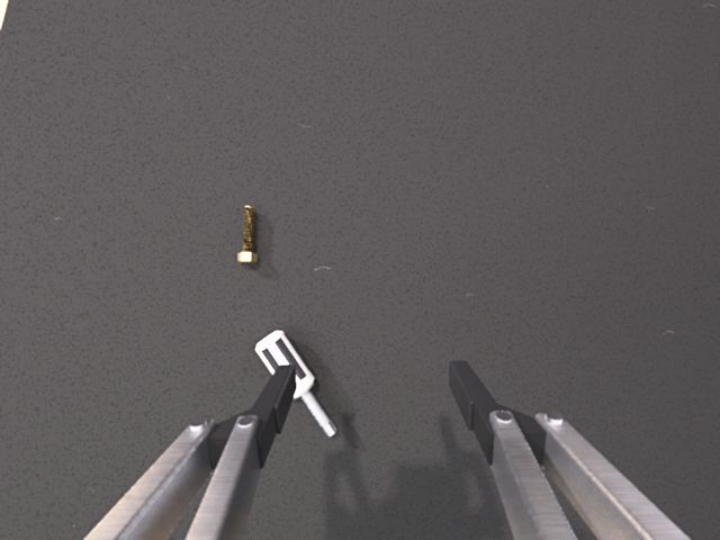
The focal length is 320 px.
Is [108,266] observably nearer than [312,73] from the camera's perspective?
Yes

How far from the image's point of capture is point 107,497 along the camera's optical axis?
241mm

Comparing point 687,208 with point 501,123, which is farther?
point 687,208

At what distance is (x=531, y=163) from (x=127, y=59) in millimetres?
346

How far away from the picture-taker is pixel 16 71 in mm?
243

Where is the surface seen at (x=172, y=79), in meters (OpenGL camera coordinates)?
(-0.148, 0.151, -0.257)

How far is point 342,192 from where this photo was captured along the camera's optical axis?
27.1 centimetres

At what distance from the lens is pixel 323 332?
0.870 feet

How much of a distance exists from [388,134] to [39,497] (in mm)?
383

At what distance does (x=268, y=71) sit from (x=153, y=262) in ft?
0.589

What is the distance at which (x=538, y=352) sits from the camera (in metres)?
0.288

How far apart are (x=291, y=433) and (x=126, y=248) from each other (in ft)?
0.634

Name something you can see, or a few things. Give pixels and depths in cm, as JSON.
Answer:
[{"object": "screwdriver", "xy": [288, 354], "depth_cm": 23.8}, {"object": "bolt", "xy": [248, 237], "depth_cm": 25.1}]

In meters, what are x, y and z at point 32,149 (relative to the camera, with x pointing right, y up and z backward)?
(-0.245, 0.090, -0.243)

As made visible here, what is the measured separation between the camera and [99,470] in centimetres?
24.1

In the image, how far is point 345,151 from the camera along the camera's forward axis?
0.895 feet

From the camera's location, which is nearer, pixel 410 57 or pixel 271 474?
pixel 271 474

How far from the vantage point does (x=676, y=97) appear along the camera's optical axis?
316 millimetres
